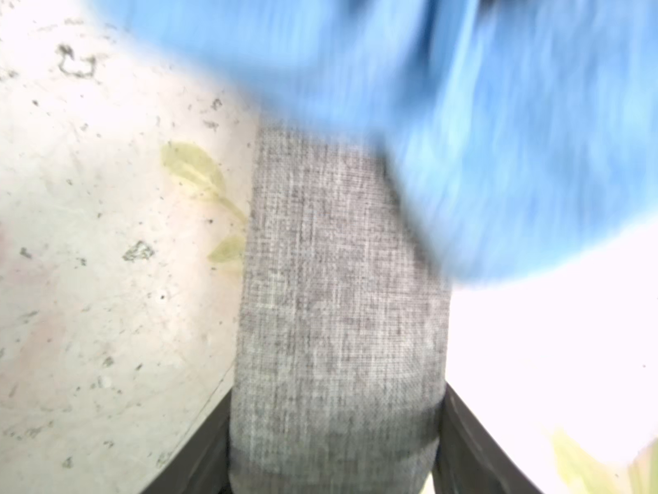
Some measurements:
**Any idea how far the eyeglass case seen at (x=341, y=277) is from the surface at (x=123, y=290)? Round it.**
3 inches

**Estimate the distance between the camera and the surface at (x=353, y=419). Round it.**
3 inches

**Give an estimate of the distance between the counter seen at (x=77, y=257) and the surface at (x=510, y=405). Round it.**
7 inches

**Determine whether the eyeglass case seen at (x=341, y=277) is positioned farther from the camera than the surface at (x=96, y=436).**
nope

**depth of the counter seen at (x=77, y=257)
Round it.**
4 inches

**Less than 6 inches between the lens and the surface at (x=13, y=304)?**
yep

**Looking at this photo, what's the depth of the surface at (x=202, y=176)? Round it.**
4 inches

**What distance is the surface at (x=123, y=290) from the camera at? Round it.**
4 inches

